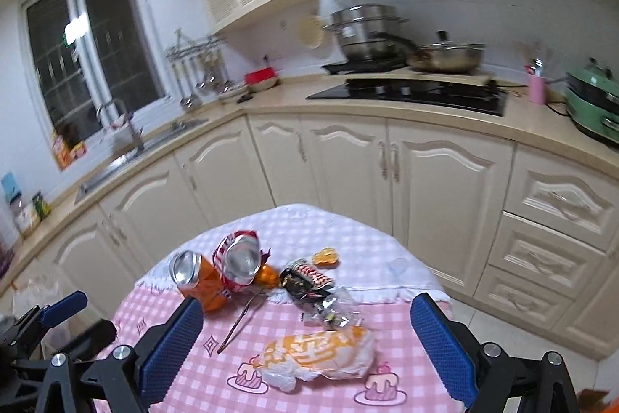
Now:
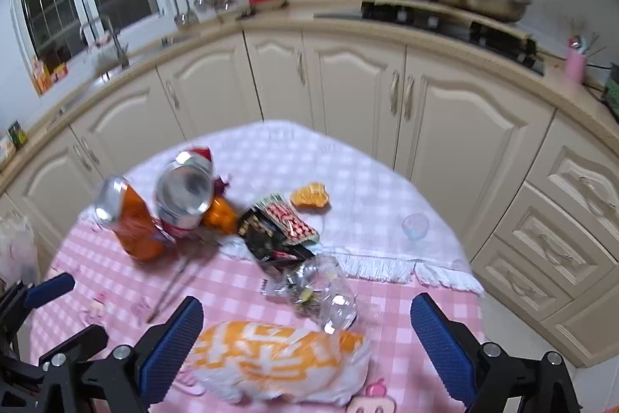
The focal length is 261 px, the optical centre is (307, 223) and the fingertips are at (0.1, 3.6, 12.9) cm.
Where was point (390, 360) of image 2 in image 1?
[390, 350]
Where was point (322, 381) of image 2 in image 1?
[346, 357]
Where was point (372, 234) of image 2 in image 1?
[369, 275]
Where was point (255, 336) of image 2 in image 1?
[302, 340]
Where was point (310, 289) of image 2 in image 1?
[333, 312]
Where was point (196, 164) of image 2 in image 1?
[248, 241]
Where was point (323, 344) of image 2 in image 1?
[343, 334]
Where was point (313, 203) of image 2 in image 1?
[328, 262]
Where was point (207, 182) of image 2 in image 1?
[257, 254]
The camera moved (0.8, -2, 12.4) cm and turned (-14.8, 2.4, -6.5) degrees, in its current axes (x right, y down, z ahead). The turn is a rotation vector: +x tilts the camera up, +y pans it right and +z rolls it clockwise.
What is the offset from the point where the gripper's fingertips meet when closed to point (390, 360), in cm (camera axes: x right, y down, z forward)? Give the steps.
In image 1: (390, 350)
Lens distortion: noticeable, but triangulation still works here
With the camera's turn undone = (390, 350) rotated by (14.8, -2.4, 6.5) degrees = (362, 281)
Parallax in y = 281 − 360 = -79 px
Pixels from centre = 281 − 223 = 58 px
Depth = (focal length × move down − pixels from centre × move ahead) ÷ parallax = (261 × (-2) − 58 × 12.4) ÷ (-79) = (-522 − 719.2) ÷ (-79) = -1241.2 ÷ (-79) = 15.7 cm
Right of the camera ≈ 5.8 cm
Down from the camera ≈ 9.6 cm
From the fingertips = (right, down, depth) − fingertips = (5.8, 9.6, 15.7) − (0.1, 3.6, 12.9) = (5.7, 6.0, 2.8) cm
If I closed now, would that point be between the fingertips? no
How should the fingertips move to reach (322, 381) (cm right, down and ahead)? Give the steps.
In image 1: (346, 357)
Lens distortion: noticeable, but triangulation still works here
With the camera's turn undone = (346, 357) rotated by (14.8, -2.4, 6.5) degrees = (322, 283)
Parallax in y = 283 − 381 = -98 px
Pixels from centre = 283 − 223 = 60 px
Depth = (focal length × move down − pixels from centre × move ahead) ÷ parallax = (261 × (-2) − 60 × 12.4) ÷ (-98) = (-522 − 744) ÷ (-98) = -1266 ÷ (-98) = 12.9 cm
Right of the camera ≈ 0.9 cm
Down from the camera ≈ 9.0 cm
From the fingertips = (right, down, depth) − fingertips = (0.9, 9.0, 12.9) − (0.1, 3.6, 12.9) = (0.8, 5.4, 0.0) cm
If I closed now, would that point be between the fingertips? no
